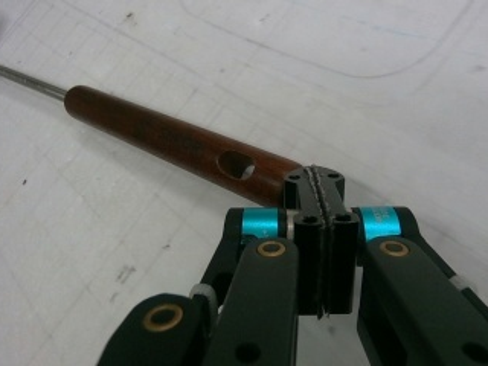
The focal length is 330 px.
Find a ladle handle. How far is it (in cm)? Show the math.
Position in the image: (168, 141)
Opposite edges: (170, 162), (185, 122)
Apparent size = sqrt((185 - 170)^2 + (162 - 122)^2) = 43 px
Real size: about 1.7 cm
Depth = focal length * real size / apparent size = 330 * 1.7 / 43 = 13.0 cm
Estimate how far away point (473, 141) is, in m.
0.104
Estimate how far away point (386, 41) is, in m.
0.126
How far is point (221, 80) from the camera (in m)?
0.149
